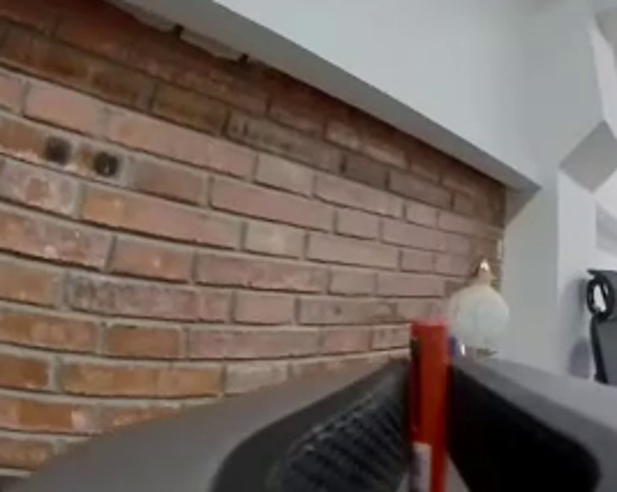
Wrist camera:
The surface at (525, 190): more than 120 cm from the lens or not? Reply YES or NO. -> NO
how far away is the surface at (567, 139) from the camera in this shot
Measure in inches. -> Close to 32.5 in.
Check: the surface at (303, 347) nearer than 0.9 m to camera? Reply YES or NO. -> YES
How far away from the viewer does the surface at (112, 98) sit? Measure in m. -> 0.480 m or so.
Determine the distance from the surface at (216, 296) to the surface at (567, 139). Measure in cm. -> I'd say 103.8 cm.
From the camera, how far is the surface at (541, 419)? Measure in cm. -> That's 6.3 cm.
